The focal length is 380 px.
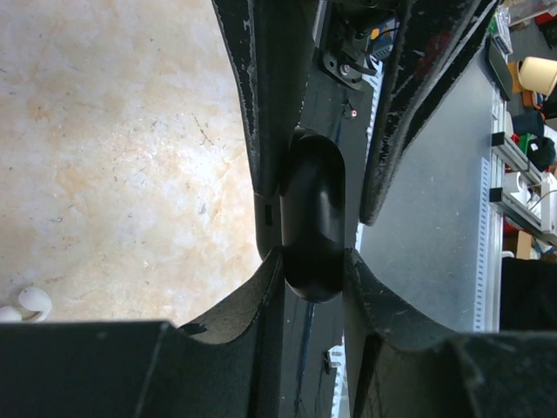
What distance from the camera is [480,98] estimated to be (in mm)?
736

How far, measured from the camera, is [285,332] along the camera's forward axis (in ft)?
1.23

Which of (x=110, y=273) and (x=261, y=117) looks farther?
(x=110, y=273)

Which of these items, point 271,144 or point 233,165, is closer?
point 271,144

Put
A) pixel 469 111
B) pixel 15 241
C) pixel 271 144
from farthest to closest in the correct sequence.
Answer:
pixel 469 111, pixel 15 241, pixel 271 144

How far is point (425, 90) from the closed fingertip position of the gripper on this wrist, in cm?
7.8

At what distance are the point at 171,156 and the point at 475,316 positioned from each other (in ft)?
1.99

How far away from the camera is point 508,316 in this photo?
86.3 cm

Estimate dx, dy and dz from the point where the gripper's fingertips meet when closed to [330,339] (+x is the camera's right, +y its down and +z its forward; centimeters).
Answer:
(4.2, 12.4, 26.1)

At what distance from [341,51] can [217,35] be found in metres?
0.16

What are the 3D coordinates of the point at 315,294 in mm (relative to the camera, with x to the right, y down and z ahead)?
(14, 32, 139)

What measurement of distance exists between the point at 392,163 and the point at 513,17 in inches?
41.50

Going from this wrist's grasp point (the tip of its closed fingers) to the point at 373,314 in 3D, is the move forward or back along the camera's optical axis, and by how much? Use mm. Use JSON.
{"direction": "back", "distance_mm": 67}

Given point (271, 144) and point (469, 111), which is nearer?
point (271, 144)

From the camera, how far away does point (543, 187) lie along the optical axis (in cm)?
89.1

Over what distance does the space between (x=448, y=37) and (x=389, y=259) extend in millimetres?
437

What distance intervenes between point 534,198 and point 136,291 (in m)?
0.97

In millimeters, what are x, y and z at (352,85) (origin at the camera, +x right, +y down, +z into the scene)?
(92, -153, 461)

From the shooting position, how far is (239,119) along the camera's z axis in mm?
363

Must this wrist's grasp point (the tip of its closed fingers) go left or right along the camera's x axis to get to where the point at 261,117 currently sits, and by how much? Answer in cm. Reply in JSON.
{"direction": "left", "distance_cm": 2.0}

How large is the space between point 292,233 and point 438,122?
56.6 centimetres

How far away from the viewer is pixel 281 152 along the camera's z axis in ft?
0.43

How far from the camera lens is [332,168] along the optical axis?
12.6 centimetres

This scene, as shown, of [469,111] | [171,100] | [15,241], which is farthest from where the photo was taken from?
[469,111]

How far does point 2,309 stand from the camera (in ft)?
0.78

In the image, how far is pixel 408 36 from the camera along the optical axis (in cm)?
8.6

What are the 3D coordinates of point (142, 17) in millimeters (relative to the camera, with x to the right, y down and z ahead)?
(-108, -153, 311)
